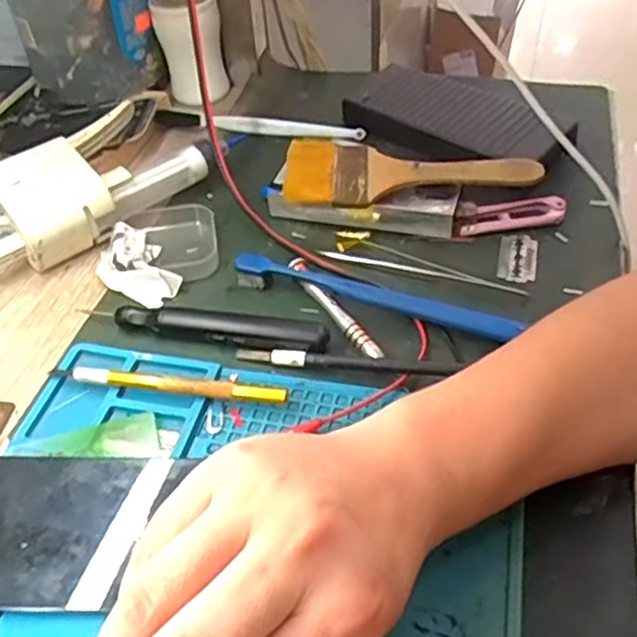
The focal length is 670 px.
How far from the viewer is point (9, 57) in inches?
24.75

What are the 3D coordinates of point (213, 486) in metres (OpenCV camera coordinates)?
(-0.032, 0.051, 0.206)

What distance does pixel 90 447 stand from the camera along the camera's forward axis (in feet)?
1.09

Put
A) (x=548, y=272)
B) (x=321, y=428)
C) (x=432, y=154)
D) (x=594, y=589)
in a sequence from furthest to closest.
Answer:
1. (x=432, y=154)
2. (x=548, y=272)
3. (x=321, y=428)
4. (x=594, y=589)

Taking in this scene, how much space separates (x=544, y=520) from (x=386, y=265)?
0.592ft

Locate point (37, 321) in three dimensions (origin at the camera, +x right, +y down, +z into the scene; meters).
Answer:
(-0.171, 0.002, 0.410)

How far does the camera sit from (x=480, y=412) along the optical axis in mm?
263

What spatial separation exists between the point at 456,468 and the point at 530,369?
0.06 metres

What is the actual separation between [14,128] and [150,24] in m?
0.14

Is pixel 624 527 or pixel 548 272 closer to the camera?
pixel 624 527

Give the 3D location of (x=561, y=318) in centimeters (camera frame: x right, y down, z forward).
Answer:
(10.7, 0.0, 29.7)

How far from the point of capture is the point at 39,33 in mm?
525

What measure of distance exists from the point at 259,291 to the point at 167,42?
0.884 ft

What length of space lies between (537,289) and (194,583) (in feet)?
0.92

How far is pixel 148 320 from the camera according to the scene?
1.257 feet

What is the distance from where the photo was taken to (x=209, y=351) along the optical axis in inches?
14.86

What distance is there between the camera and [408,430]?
0.26 meters

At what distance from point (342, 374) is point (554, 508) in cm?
12.2

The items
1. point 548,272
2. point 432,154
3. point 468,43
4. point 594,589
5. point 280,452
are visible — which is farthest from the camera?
point 468,43

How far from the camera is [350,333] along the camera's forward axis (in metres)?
0.37

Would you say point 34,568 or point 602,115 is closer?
point 34,568

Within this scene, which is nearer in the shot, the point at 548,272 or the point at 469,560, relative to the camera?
the point at 469,560

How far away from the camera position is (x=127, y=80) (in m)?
0.56
